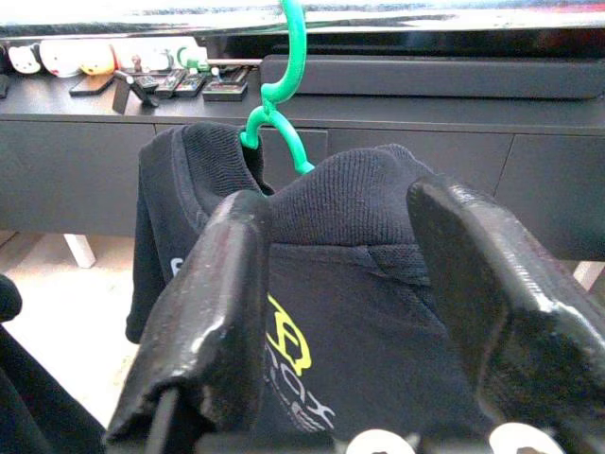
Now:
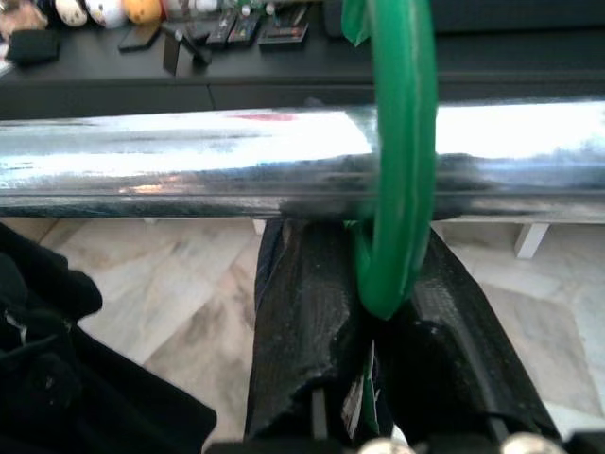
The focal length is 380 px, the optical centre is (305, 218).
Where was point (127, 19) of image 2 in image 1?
[80, 70]
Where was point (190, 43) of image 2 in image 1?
[140, 89]
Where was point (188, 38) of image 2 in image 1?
[139, 84]
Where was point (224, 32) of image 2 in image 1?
[172, 84]
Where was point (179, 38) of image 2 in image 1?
[130, 81]
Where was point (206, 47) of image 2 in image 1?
[155, 95]
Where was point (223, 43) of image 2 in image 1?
[171, 92]
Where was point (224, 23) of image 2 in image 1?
[173, 78]
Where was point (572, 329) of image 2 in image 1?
hidden
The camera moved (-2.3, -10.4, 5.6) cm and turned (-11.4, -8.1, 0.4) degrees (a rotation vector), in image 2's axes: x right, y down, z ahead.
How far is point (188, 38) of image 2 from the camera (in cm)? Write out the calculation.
In image 1: (139, 84)
Lens distortion: small
Without the rotation = (139, 84) rotated by (11.4, 8.1, -0.4) degrees = (186, 2)
Shift in y = 2 - 38 = -36 px
Pixels from centre = 2 - 218 = -216 px
Depth = (focal length * move down - pixels from centre * move ahead) / shift = (380 * (-10.4) - (-216) * 5.6) / (-36) = (-3952 - (-1209.6)) / (-36) = -2742.4 / (-36) = 76.2 cm
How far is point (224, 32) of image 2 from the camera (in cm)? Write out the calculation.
In image 1: (172, 84)
Lens distortion: small
Without the rotation = (172, 84) rotated by (11.4, 8.1, -0.4) degrees = (219, 0)
Shift in y = 0 - 32 = -32 px
Pixels from centre = 0 - 218 = -218 px
Depth = (focal length * move down - pixels from centre * move ahead) / shift = (380 * (-10.4) - (-218) * 5.6) / (-32) = (-3952 - (-1220.8)) / (-32) = -2731.2 / (-32) = 85.3 cm
